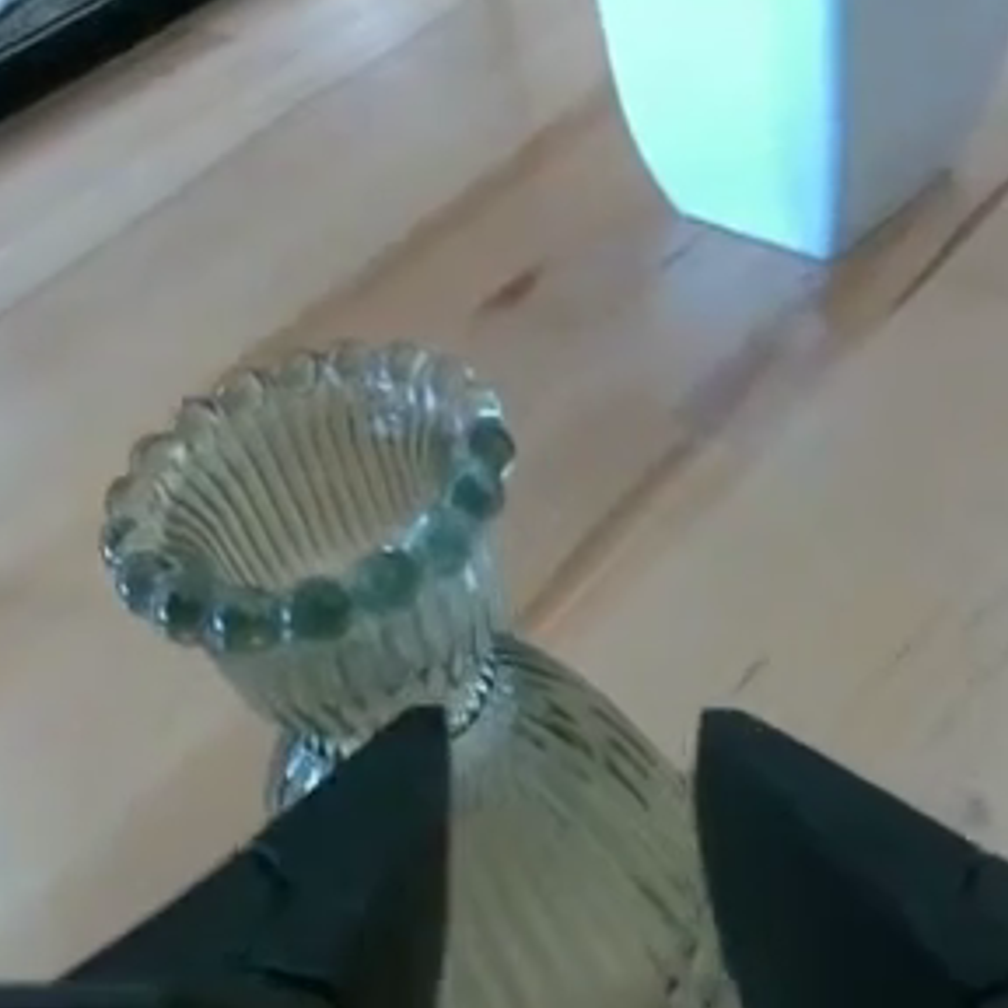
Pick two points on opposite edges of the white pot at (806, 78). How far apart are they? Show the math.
Real size ~ 8.2 cm
Opposite edges: (626, 108), (995, 78)
Size in pixels = sqrt((995 - 626)**2 + (108 - 78)**2) = 370 px
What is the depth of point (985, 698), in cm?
17.1
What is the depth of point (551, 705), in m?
0.13
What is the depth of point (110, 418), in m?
0.27
